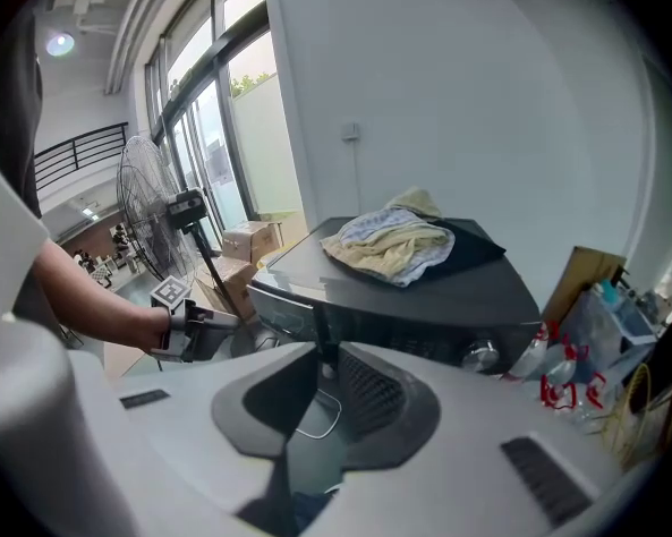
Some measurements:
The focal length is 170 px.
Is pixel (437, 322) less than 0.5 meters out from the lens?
yep

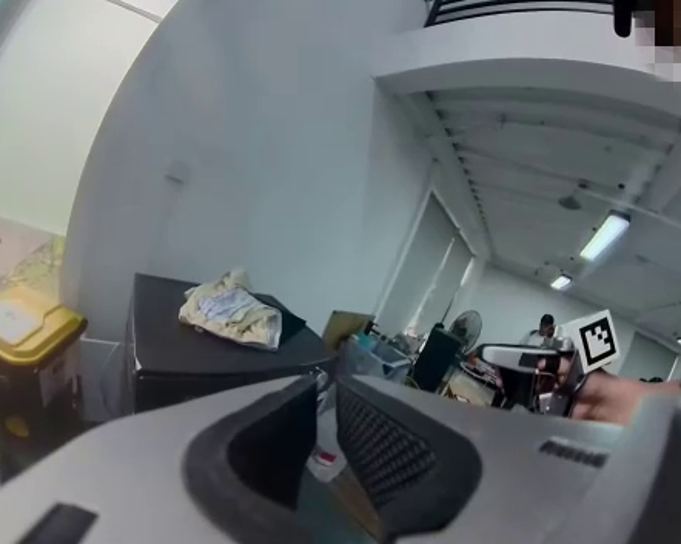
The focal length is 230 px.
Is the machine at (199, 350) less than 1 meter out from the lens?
yep

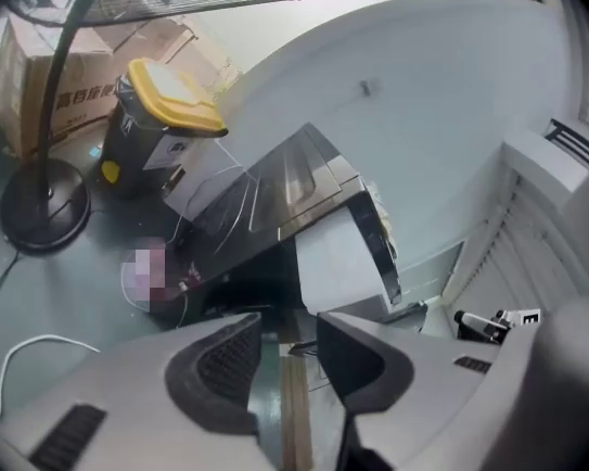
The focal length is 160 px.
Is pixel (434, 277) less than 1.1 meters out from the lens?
nope

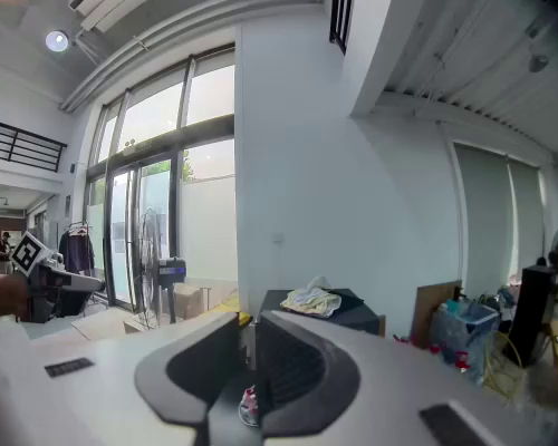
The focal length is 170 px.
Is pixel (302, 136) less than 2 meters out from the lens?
yep

